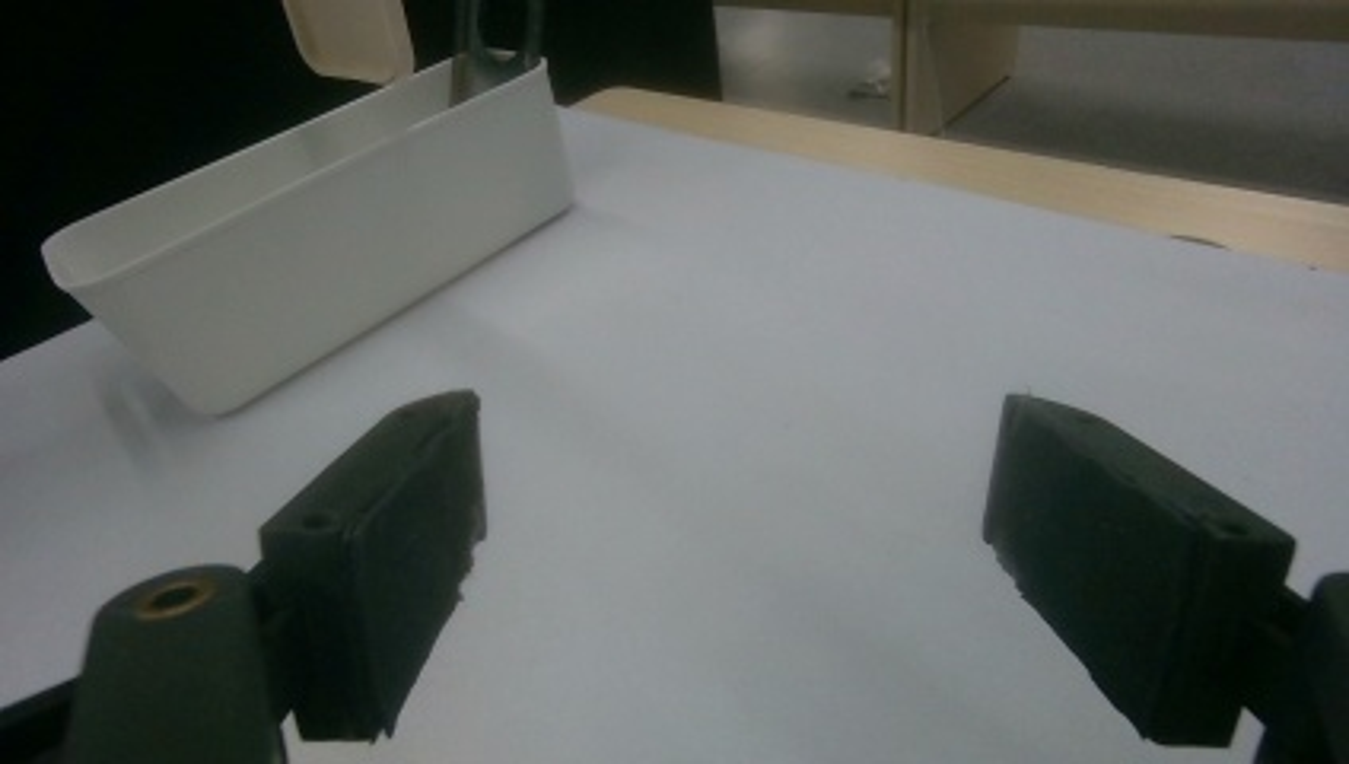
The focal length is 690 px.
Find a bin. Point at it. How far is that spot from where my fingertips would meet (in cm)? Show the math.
Where the fingertips would meet: at (727, 422), depth ~ 11.2 cm
Bin: at (319, 224), depth ~ 35.7 cm
Forward = object depth - fingertip depth = 35.7 - 11.2 = 24.5 cm
Right of the fingertips ~ -19.2 cm
Down from the fingertips ~ -8.8 cm
Distance = sqrt(forward**2 + right**2 + down**2) = sqrt(24.5**2 + (-19.2)**2 + (-8.8)**2) = 32.3 cm
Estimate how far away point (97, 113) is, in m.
0.739
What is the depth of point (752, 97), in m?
2.343
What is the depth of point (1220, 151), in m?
1.576
